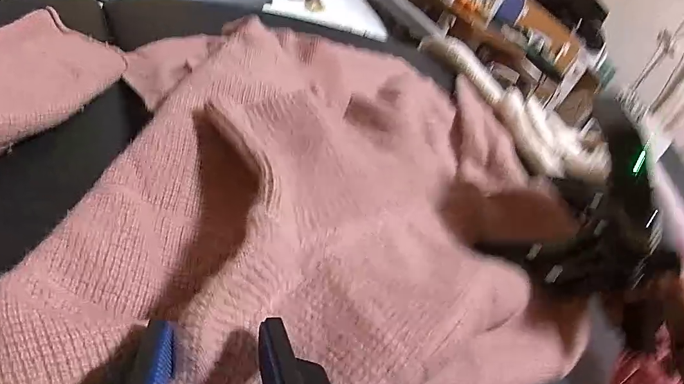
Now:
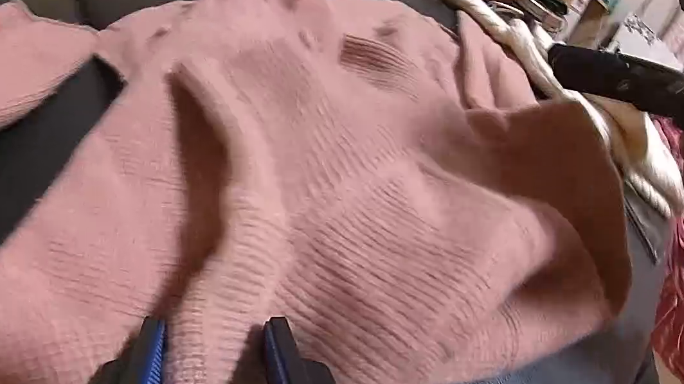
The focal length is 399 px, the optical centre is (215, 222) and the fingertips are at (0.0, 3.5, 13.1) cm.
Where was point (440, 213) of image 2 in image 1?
[424, 259]
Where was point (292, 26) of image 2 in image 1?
[307, 78]
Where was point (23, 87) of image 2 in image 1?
[52, 97]
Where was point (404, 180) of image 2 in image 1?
[395, 231]
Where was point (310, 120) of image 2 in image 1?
[318, 167]
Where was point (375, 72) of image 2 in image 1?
[377, 131]
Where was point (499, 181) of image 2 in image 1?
[478, 240]
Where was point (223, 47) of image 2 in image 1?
[246, 93]
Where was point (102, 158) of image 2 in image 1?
[129, 180]
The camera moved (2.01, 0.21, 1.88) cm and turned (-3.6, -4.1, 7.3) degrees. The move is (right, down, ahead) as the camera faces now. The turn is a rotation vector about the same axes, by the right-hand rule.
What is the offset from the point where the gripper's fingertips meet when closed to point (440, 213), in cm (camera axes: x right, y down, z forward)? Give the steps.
In image 1: (424, 259)
Lens distortion: significant, but it mostly cancels in the depth
Without the rotation = (424, 259) rotated by (3.6, 4.1, -7.3) degrees = (463, 205)
Shift in x = 463 - 440 = 23 px
Pixels from centre = 463 - 215 = 248 px
Depth = (focal length * move right - pixels from centre * move ahead) / shift = (399 * 2.01 - 248 * 1.88) / 23 = (801.99 - 466.24) / 23 = 335.75 / 23 = 14.6 cm
Right of the camera: about 9.3 cm
Down from the camera: about -0.4 cm
Offset = (right, down, depth) - fingertips = (9.3, -0.4, 14.6) - (0.0, 3.5, 13.1) = (9.3, -3.9, 1.5) cm
Would closing now pinch that exact spot? no
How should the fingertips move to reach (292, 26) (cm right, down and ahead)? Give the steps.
In image 1: (307, 78)
Lens distortion: too large to triangulate
Depth by eye: about 24.0 cm
Right of the camera: about 5.1 cm
Down from the camera: about -13.2 cm
Offset = (right, down, depth) - fingertips = (5.1, -13.2, 24.0) - (0.0, 3.5, 13.1) = (5.1, -16.7, 10.9) cm
Would closing now pinch that exact spot? no
